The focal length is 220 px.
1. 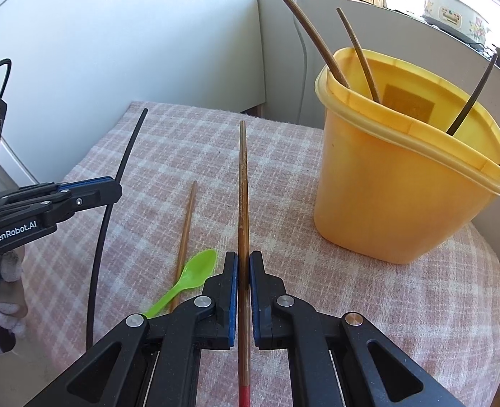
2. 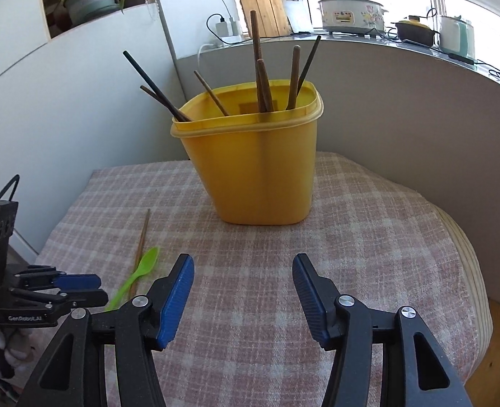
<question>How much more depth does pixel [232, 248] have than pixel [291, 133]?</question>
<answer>About 7.7 cm</answer>
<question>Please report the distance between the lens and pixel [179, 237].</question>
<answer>About 26.3 cm</answer>
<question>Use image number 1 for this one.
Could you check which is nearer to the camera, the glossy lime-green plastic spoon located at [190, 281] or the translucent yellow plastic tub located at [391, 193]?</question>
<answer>The translucent yellow plastic tub</answer>
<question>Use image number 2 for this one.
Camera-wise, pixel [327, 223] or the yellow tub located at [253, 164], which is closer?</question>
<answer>The yellow tub located at [253, 164]</answer>
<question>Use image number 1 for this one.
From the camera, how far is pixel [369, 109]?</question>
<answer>About 7.5 cm</answer>
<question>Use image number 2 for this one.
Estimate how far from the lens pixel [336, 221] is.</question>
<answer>About 23.6 cm</answer>
